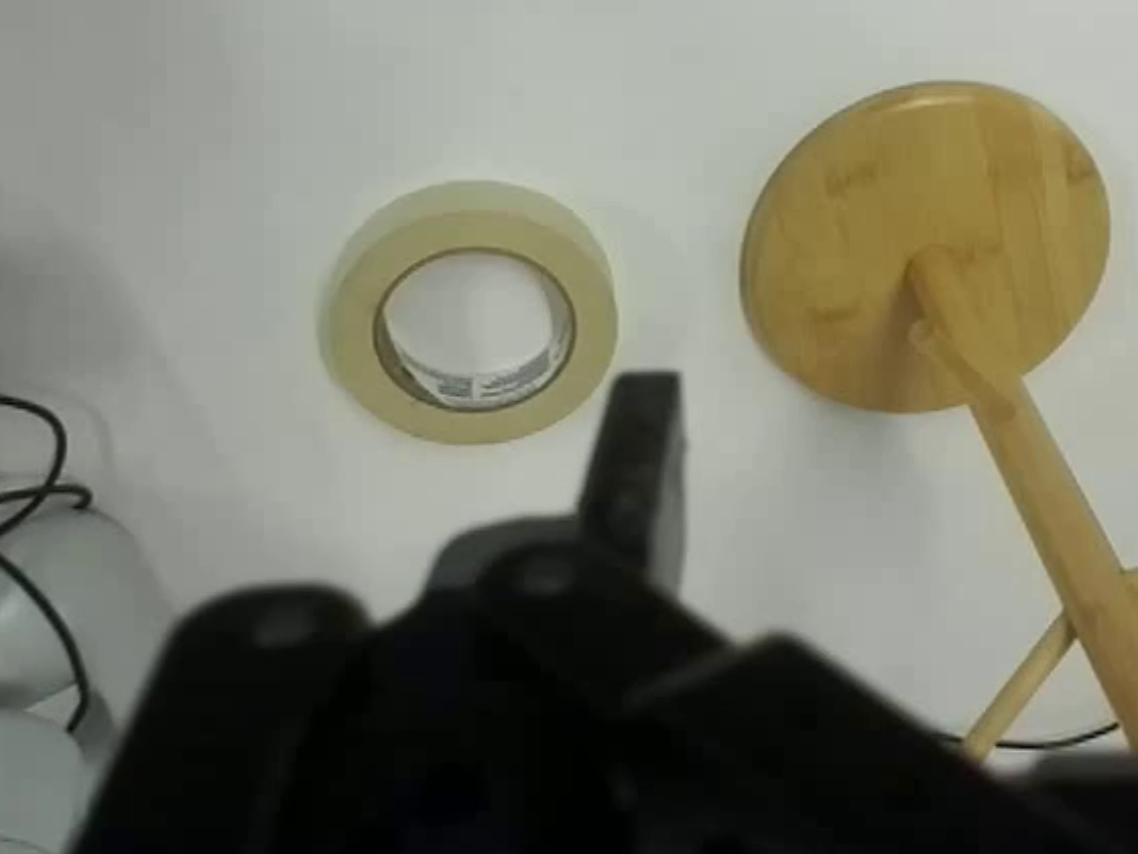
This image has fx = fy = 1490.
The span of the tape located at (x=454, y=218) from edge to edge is 119 millimetres.
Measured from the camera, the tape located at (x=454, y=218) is 595 millimetres away.
